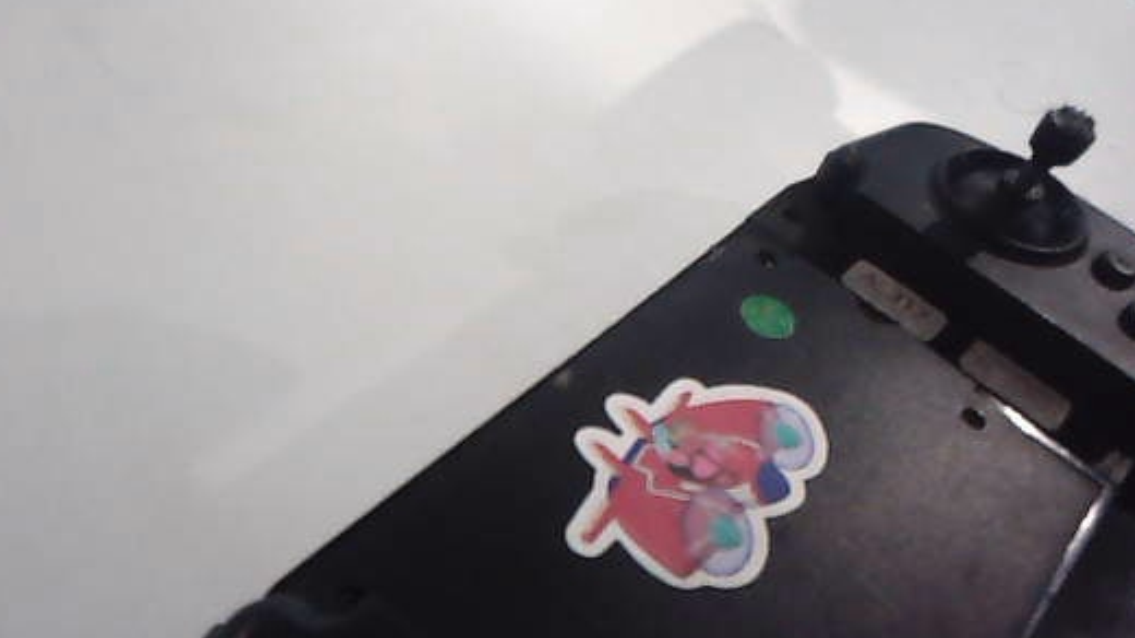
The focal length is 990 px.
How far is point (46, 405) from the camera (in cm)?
16.4
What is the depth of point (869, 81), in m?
0.278
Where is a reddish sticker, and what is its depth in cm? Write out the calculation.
Pixel: (697, 466)
Endpoints: (595, 472), (803, 496)
Size in pixels = sqrt((803 - 595)^2 + (496 - 472)^2) = 209 px
Actual size ≈ 3.5 cm
Distance from the camera = focal length * actual size / size in pixels = 990 * 3.5 / 209 = 16.6 cm
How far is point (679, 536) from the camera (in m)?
0.150
